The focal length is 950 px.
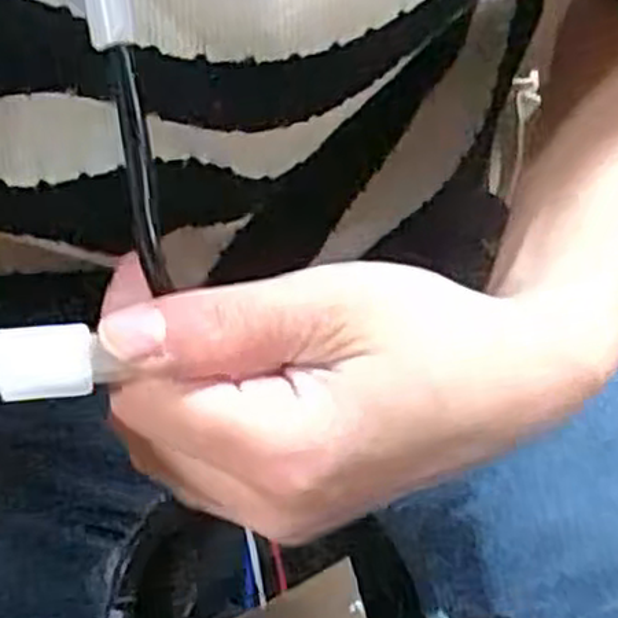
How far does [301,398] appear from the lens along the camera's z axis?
197 millimetres

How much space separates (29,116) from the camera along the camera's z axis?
9.19 inches

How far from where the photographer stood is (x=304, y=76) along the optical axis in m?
0.231

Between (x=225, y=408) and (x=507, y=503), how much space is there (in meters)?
0.220

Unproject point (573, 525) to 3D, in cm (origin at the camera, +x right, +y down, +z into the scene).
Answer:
(10.3, 8.5, 37.2)

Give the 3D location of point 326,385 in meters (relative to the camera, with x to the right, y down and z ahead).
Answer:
(0.004, 0.016, 0.197)

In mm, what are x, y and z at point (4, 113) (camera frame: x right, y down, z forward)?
(-74, -48, 231)

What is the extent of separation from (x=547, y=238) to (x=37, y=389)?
13.5cm

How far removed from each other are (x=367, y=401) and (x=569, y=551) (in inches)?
8.33

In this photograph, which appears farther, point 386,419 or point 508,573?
point 508,573

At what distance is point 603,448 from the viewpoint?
374 mm

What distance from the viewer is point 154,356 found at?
0.619 feet

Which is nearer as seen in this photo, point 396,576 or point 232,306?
point 232,306

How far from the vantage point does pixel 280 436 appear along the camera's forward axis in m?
0.194

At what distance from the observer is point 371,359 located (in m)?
0.199

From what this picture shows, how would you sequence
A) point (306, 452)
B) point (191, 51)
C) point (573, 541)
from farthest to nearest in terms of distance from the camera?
point (573, 541)
point (191, 51)
point (306, 452)

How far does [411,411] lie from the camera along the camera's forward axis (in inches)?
7.83

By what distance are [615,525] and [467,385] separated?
0.624 feet

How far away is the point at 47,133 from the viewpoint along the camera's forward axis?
23.8 cm

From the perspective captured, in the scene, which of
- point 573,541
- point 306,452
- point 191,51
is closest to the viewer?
point 306,452

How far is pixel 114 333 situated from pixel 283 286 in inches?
1.42

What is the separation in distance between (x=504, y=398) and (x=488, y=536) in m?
0.194

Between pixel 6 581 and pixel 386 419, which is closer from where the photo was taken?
pixel 386 419
